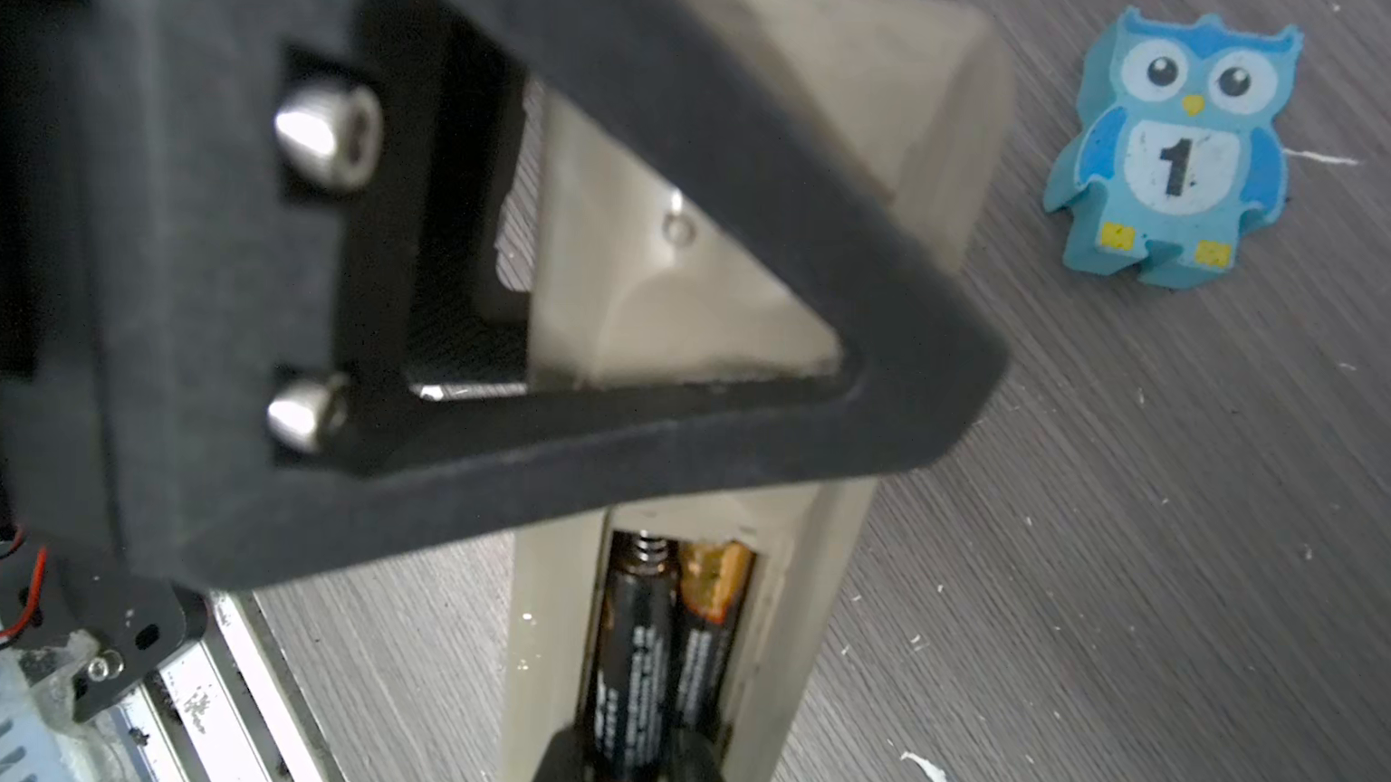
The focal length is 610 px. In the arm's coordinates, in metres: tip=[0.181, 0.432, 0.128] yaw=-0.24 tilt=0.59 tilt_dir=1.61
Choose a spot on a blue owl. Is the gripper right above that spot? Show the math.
Blue owl: pixel (1167, 177)
Where the gripper would land: (622, 760)
Offset right in the image ≈ 0.142 m
Offset up in the image ≈ 0.120 m
Image right, in the arm's axes = (cos(yaw), sin(yaw)) = (cos(-0.24), sin(-0.24)) = (0.971, -0.238)
Image up, in the arm's axes = (-sin(yaw), cos(yaw)) = (0.238, 0.971)
Move = offset right · image right + offset up · image up = 0.142 · (0.971, -0.238) + 0.120 · (0.238, 0.971) = (0.166, 0.083) m
Target = tip + move = (0.181, 0.432) + (0.166, 0.083) = (0.347, 0.515) m
Length of the move = √(0.166² + 0.083²) = 0.186 m
Lined up (within 0.02 m)? 0.186 ≥ 0.02, so no
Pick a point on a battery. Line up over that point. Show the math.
Battery: pixel (629, 691)
Where the gripper would land: (622, 760)
Offset right in the image ≈ 0.002 m
Offset up in the image ≈ 0.012 m
Image right, in the arm's axes = (cos(yaw), sin(yaw)) = (cos(-0.24), sin(-0.24)) = (0.971, -0.238)
Image up, in the arm's axes = (-sin(yaw), cos(yaw)) = (0.238, 0.971)
Move = offset right · image right + offset up · image up = 0.002 · (0.971, -0.238) + 0.012 · (0.238, 0.971) = (0.005, 0.011) m
Target = tip + move = (0.181, 0.432) + (0.005, 0.011) = (0.186, 0.443) m
Length of the move = √(0.005² + 0.011²) = 0.012 m
Lined up already (within 0.02 m)? 0.012 < 0.02, so yes
